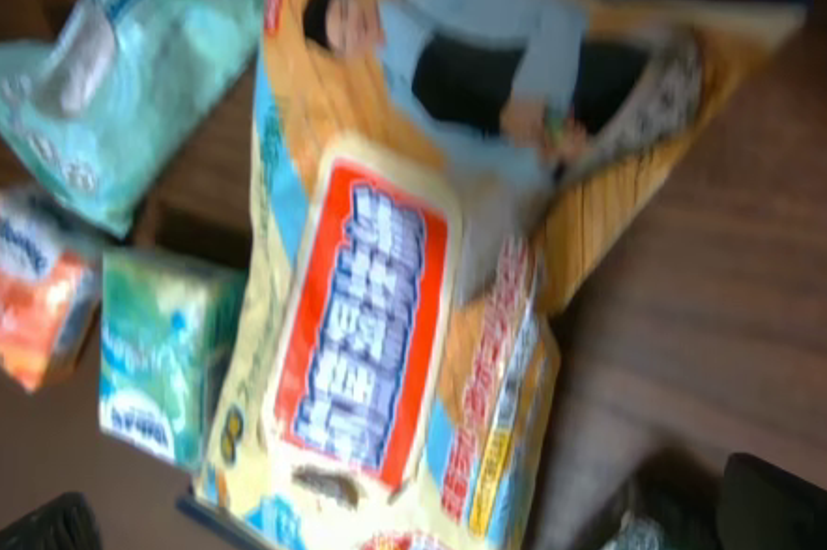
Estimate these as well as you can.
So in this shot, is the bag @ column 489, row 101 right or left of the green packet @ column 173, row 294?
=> right
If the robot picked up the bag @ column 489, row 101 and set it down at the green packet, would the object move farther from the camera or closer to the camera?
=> farther
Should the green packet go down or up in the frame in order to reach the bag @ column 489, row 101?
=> up
